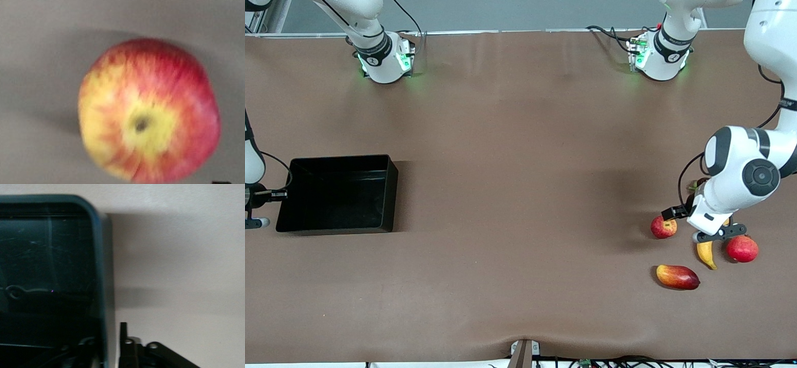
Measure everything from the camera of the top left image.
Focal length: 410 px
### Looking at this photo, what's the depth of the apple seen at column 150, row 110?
That's 19.2 centimeters.

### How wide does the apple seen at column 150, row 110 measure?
6.5 centimeters, roughly.

